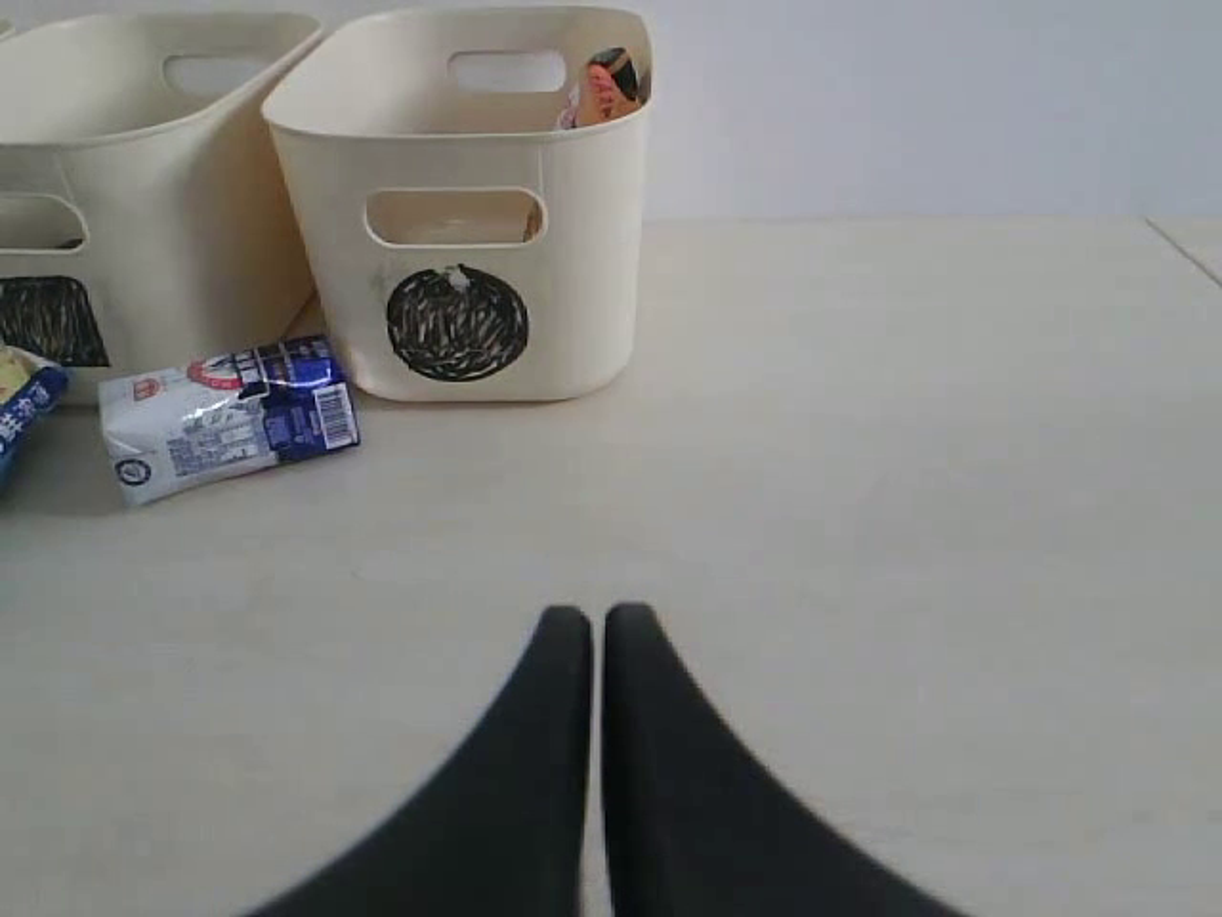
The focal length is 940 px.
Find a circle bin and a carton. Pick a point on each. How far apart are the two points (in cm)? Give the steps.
Circle bin: pixel (594, 285), depth ≈ 45.2 cm
Carton: pixel (230, 415), depth ≈ 42.0 cm
Offset in the image plane ≈ 17.3 cm
Depth offset = 45.2 − 42.0 = 3.2 cm
Total distance = √(offset in the image plane² + depth offset²) = √(17.3² + 3.2²) = 17.6 cm
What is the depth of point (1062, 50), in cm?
60.5
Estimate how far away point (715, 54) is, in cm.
61.2
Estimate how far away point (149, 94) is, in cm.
62.2
